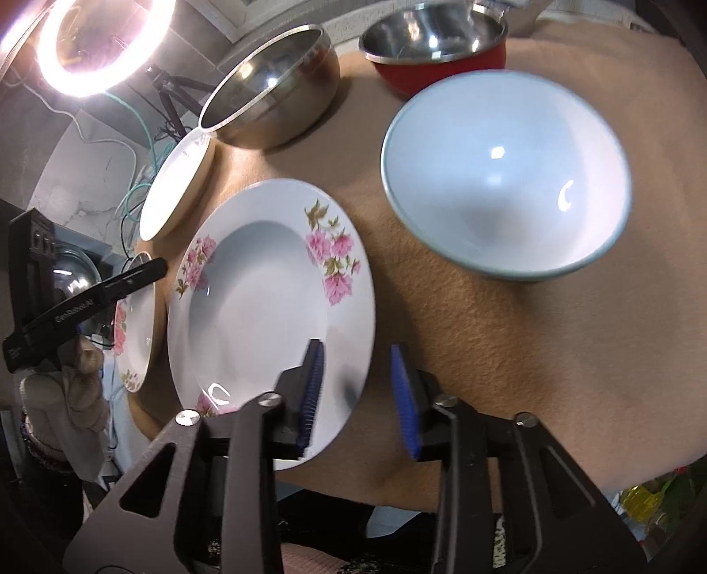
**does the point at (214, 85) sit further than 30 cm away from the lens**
Yes.

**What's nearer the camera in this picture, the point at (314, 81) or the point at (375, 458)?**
The point at (375, 458).

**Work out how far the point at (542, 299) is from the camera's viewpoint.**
12 cm.

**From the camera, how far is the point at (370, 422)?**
14 cm.

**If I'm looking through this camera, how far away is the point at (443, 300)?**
14 cm.

